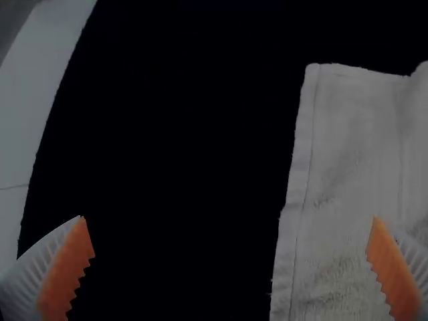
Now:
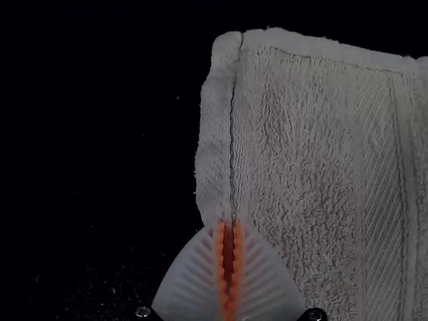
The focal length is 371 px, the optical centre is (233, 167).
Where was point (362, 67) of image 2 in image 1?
[371, 75]
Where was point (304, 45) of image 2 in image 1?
[342, 66]
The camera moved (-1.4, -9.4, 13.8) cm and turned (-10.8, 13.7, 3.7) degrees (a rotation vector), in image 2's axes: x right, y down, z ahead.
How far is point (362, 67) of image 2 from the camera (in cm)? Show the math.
Match in image 1: (371, 75)
Lens distortion: too large to triangulate
Estimated depth ~ 14.4 cm
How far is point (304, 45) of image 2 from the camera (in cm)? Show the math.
Match in image 1: (342, 66)
Lens distortion: too large to triangulate
Estimated depth ~ 14.6 cm
